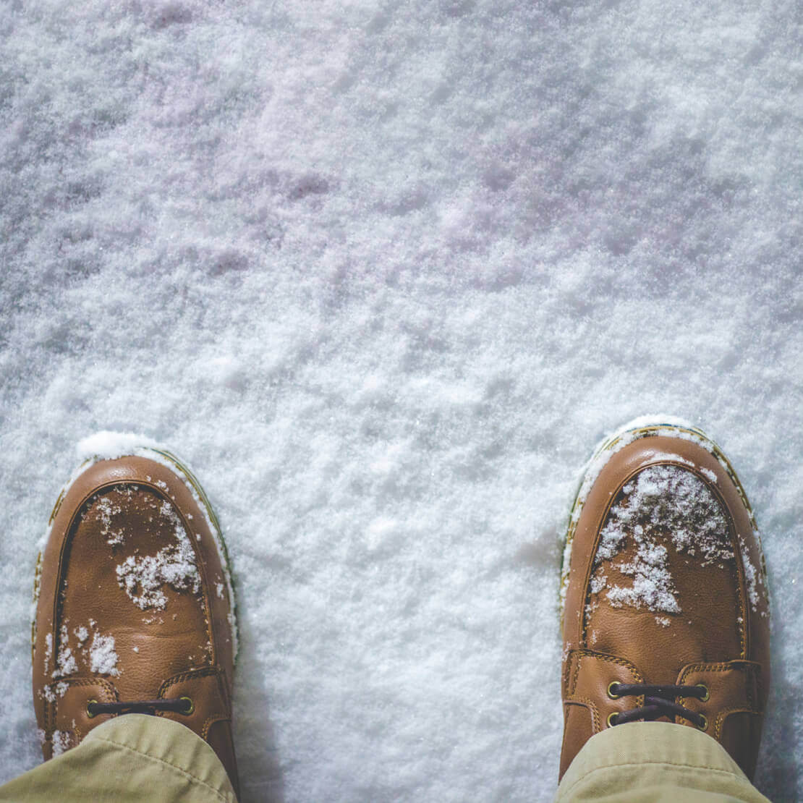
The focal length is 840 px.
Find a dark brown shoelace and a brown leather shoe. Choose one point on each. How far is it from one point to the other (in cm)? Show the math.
Dark brown shoelace: at (140, 707), depth: about 41.9 cm
Brown leather shoe: at (664, 595), depth: about 42.9 cm
Offset across the image: about 27.0 cm
Depth offset = 42.9 - 41.9 = 1.0 cm
Total distance = sqrt(offset across the image^2 + depth offset^2) = sqrt(27.0^2 + 1.0^2) = 27.0 cm
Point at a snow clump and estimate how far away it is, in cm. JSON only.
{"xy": [645, 527], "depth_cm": 43.5}
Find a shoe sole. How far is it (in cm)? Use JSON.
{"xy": [618, 444], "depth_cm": 44.3}
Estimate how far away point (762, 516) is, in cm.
45.3
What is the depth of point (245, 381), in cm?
45.4
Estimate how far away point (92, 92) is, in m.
0.457
